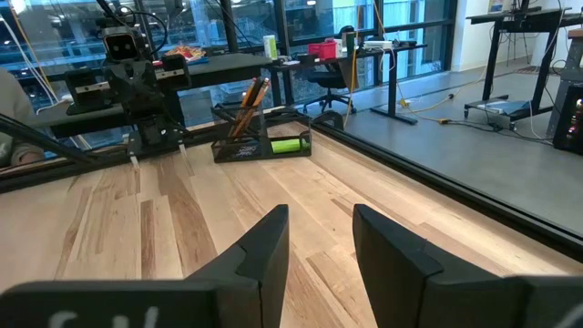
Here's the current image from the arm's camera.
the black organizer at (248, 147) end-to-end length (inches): 8.9
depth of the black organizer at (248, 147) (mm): 617
